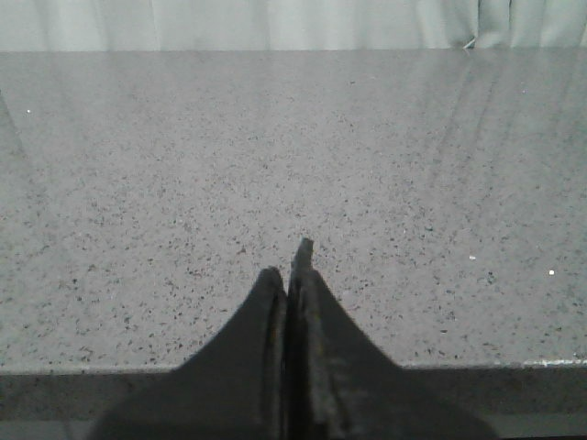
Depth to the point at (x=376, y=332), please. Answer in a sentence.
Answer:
The depth of the point at (x=376, y=332) is 0.228m.
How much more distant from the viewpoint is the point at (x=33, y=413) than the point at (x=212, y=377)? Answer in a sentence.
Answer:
With the point at (x=212, y=377) set to zero depth, the point at (x=33, y=413) sits at 0.152m.
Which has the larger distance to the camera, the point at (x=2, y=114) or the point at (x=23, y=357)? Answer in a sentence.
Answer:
Comparing the point at (x=23, y=357) and the point at (x=2, y=114), the more distant object is the point at (x=2, y=114).
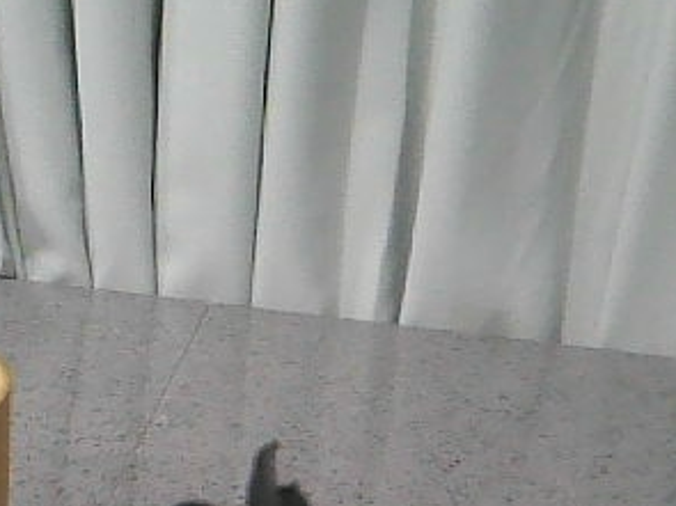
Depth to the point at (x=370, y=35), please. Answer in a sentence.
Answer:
The depth of the point at (x=370, y=35) is 0.785m.
